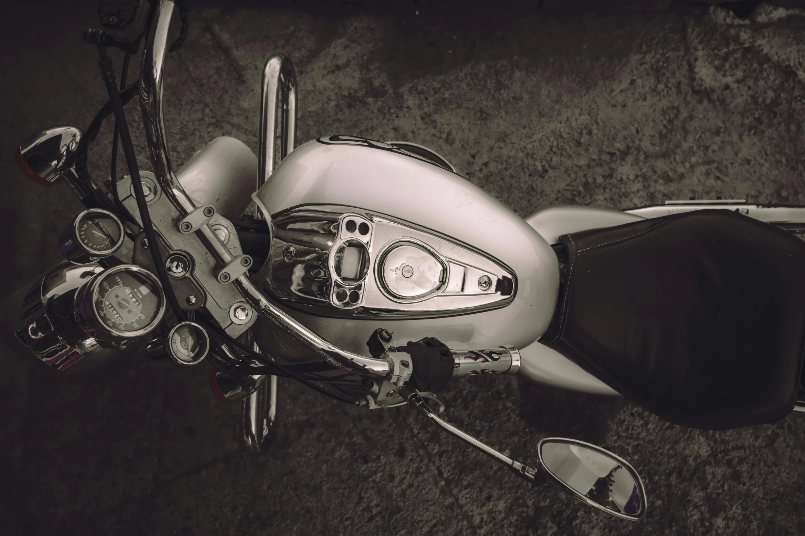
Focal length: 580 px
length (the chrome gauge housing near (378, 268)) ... 0.33 m
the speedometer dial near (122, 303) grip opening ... 0.10 m
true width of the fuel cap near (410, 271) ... 0.09 m
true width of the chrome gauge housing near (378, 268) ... 0.14 m
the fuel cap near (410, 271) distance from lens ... 0.76 m
